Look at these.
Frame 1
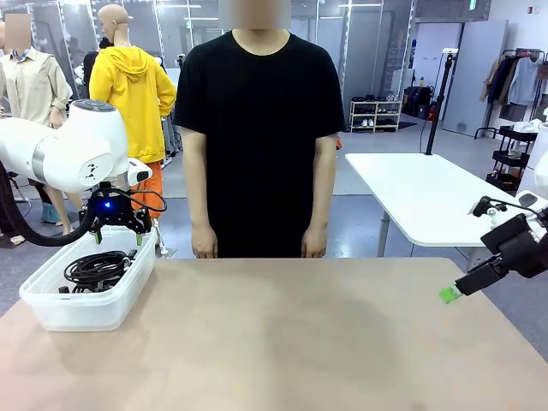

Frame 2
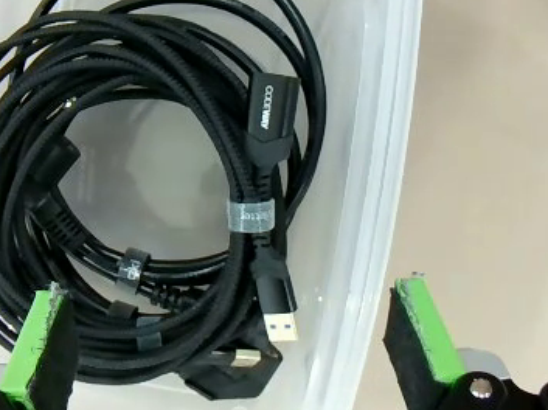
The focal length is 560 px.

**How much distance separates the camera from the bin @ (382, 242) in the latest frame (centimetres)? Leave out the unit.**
18.8

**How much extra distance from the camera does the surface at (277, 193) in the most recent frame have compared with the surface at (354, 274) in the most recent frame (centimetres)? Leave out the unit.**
4.0

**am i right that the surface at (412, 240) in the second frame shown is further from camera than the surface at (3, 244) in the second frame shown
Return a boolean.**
true

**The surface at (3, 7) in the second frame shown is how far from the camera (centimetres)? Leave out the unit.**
26.1

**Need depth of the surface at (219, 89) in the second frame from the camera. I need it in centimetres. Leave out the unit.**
22.1

